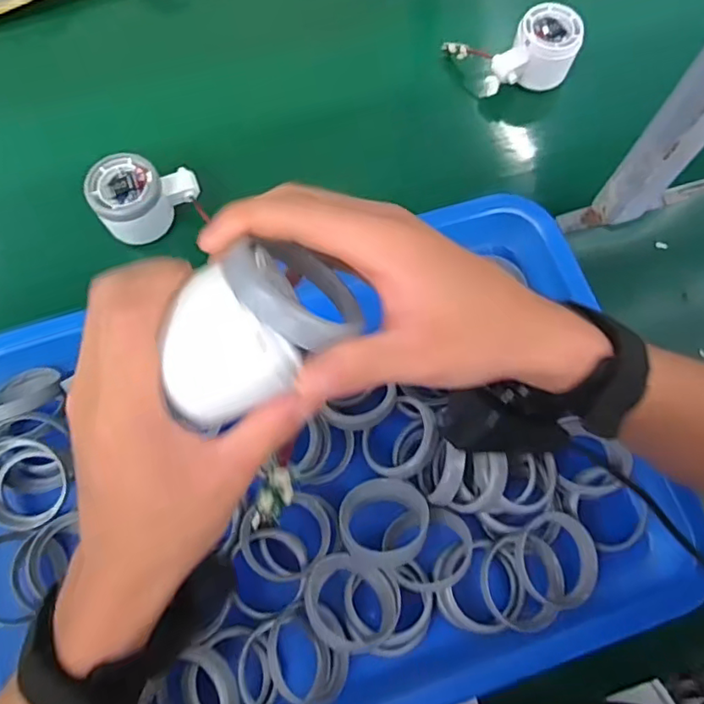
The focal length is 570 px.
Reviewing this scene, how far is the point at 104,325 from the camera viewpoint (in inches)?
7.80

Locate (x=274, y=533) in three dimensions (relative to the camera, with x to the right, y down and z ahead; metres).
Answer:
(-0.053, 0.124, 0.392)

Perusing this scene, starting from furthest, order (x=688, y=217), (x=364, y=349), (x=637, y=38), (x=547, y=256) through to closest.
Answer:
1. (x=637, y=38)
2. (x=688, y=217)
3. (x=547, y=256)
4. (x=364, y=349)

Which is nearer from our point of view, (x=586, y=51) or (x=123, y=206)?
(x=123, y=206)

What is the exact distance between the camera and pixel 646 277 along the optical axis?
492 mm

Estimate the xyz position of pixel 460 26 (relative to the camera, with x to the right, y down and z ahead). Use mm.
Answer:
(150, -449, 790)

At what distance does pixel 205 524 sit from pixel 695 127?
0.385m

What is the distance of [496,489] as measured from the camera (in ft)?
1.226

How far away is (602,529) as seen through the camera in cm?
42.1

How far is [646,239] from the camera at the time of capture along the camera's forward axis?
499 millimetres

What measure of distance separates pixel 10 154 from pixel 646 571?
32.82 inches

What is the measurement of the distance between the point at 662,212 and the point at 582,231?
0.239ft

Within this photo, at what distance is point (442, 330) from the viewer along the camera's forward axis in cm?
21.0

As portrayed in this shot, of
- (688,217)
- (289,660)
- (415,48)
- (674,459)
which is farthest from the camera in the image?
(415,48)

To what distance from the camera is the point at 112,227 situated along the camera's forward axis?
48.2 centimetres

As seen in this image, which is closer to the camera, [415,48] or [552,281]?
[552,281]

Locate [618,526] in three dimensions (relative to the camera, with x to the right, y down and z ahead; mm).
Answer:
(195, 127, 418)

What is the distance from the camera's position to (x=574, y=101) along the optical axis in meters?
0.989

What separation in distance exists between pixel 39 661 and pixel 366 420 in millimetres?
243

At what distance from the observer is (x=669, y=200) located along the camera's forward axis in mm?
522

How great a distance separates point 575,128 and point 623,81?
0.099 m

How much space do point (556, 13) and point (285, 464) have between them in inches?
19.85

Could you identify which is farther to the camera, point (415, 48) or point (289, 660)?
point (415, 48)
